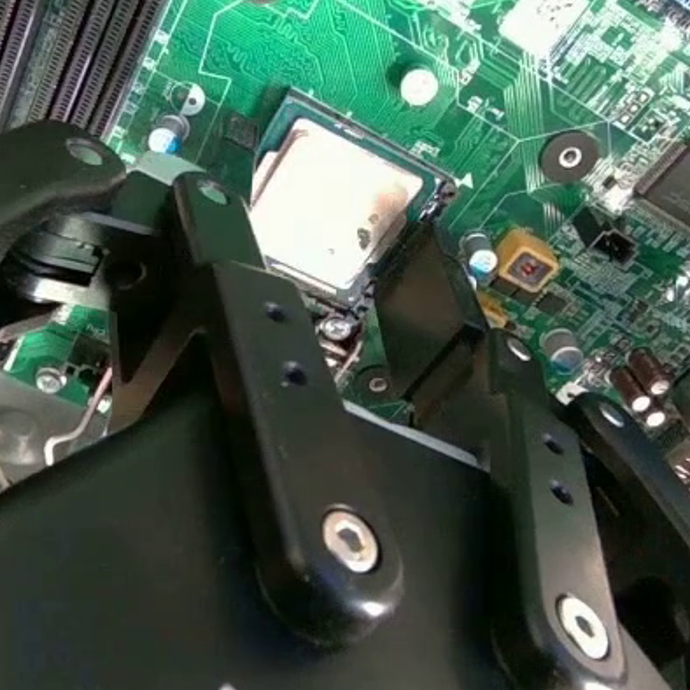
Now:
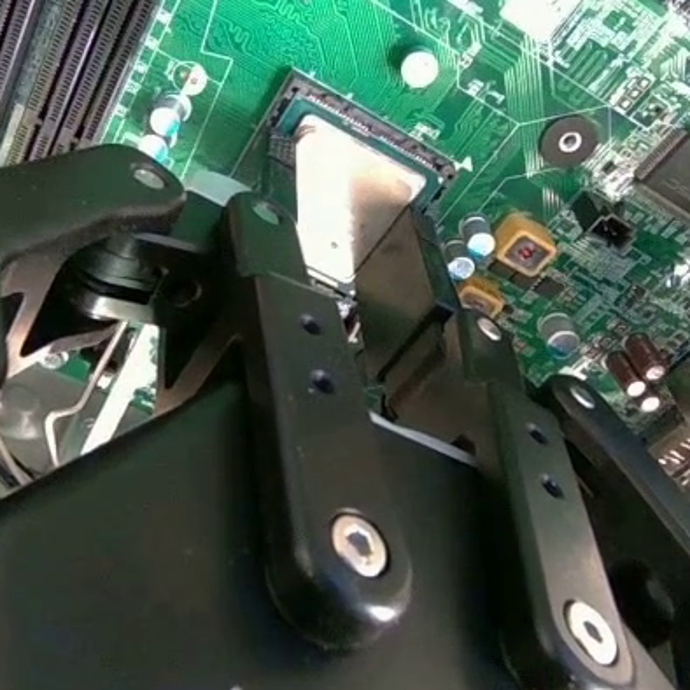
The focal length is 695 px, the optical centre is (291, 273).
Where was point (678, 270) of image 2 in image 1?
[680, 284]
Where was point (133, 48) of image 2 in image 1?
[131, 69]
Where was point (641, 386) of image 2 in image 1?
[646, 400]
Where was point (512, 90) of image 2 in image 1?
[511, 106]
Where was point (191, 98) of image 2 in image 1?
[190, 119]
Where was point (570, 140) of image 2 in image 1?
[570, 156]
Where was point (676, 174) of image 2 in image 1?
[677, 188]
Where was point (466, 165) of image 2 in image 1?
[467, 182]
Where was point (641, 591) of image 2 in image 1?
[658, 613]
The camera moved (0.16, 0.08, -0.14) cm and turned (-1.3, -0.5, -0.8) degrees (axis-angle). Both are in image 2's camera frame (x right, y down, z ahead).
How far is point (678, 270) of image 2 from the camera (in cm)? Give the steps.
Match in image 1: (680, 284)
Lens distortion: small
Without the rotation = (680, 284) rotated by (1.3, 0.5, 0.8) degrees = (688, 274)
Shift in x = 688 - 678 = 10 px
Pixels from centre = 688 - 291 = 397 px
Depth = (focal length * move right - pixels from centre * move ahead) / shift = (695 * 0.16 - 397 * (-0.14)) / 10 = (111.2 - (-55.58)) / 10 = 166.78 / 10 = 16.7 cm
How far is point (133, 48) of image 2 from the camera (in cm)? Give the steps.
Match in image 1: (131, 69)
Lens distortion: small
Without the rotation = (131, 69) rotated by (1.3, 0.5, 0.8) degrees = (139, 50)
Shift in x = 139 - 133 = 6 px, too small to triangulate
Estimated depth ≈ 13.5 cm
